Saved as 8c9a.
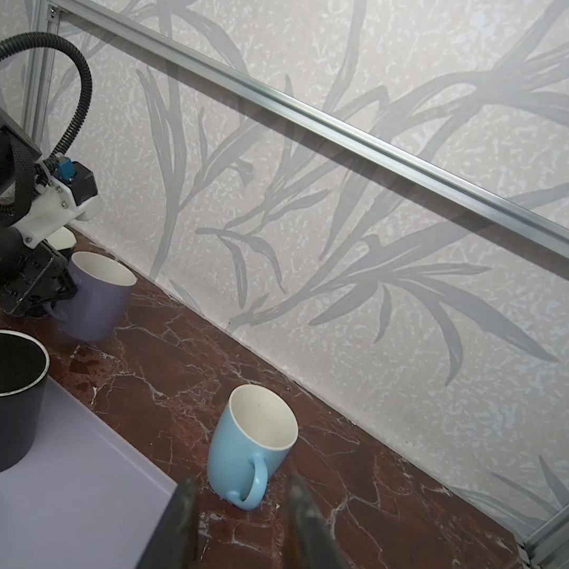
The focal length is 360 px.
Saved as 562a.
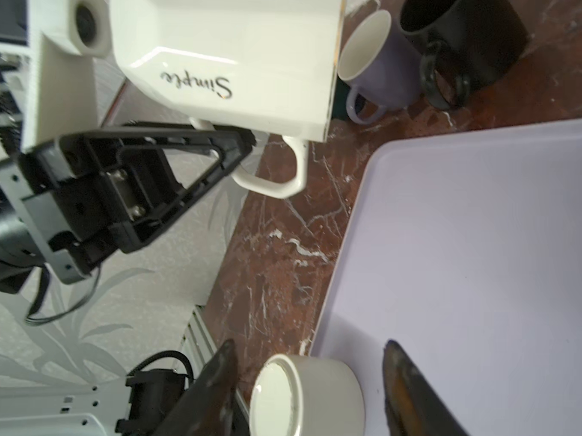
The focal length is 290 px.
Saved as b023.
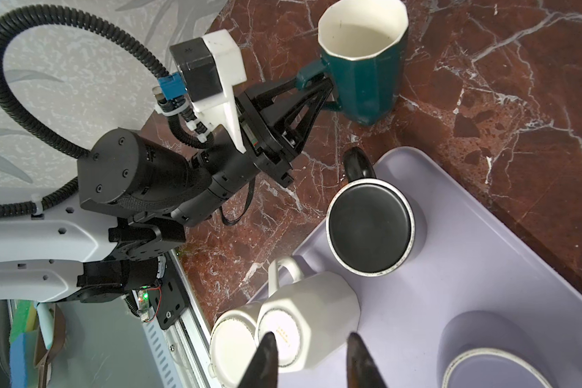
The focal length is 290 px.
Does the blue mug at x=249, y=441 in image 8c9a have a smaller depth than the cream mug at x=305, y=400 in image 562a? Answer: no
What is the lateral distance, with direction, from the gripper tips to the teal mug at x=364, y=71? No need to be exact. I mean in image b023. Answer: right 49 millimeters
